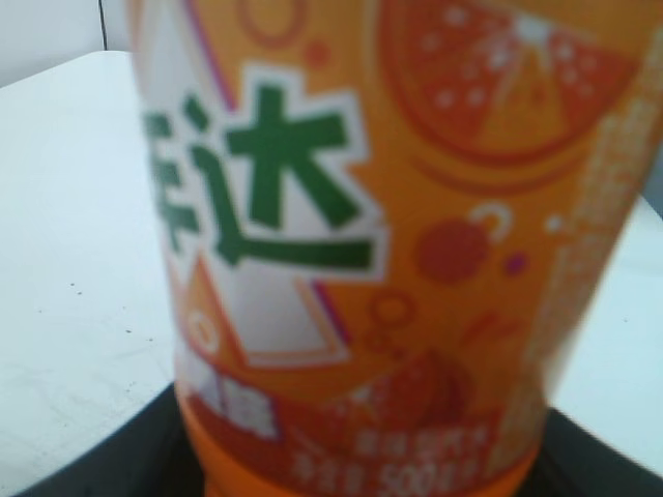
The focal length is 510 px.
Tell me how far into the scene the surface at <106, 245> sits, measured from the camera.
Its depth is about 27.2 centimetres.
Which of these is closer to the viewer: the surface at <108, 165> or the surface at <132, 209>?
The surface at <132, 209>, it seems.
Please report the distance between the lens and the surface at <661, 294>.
Roughly 28.1 centimetres.
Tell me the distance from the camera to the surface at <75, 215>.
The depth is 29.6 centimetres.
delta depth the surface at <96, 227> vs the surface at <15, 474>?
12.9 centimetres behind.
